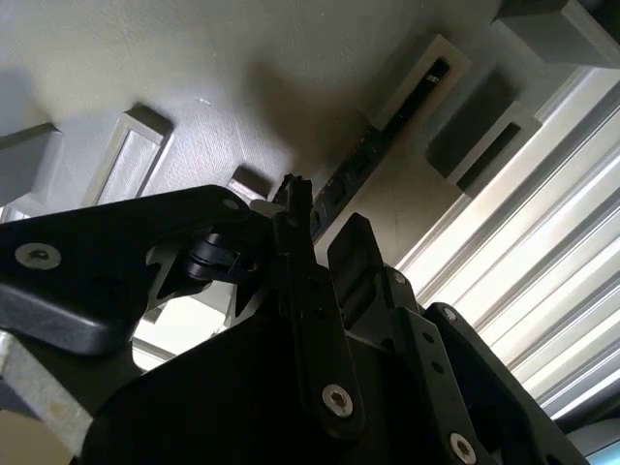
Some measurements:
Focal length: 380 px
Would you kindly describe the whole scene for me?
A black mechanical gripper with visible screws reaches over a grey surface fitted with several raised, slotted holders. A slim black strip with small markings sits in one of the holders near the gripper's tips. Bright, ridged bands run diagonally along the right side.
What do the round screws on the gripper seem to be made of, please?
Metal
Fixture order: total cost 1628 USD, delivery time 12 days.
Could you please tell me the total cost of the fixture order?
1628 USD
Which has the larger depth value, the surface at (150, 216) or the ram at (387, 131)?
The ram at (387, 131)
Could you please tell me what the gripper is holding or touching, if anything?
It seems to be a slim black strip.
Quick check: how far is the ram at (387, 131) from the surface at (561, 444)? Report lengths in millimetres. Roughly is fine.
104mm
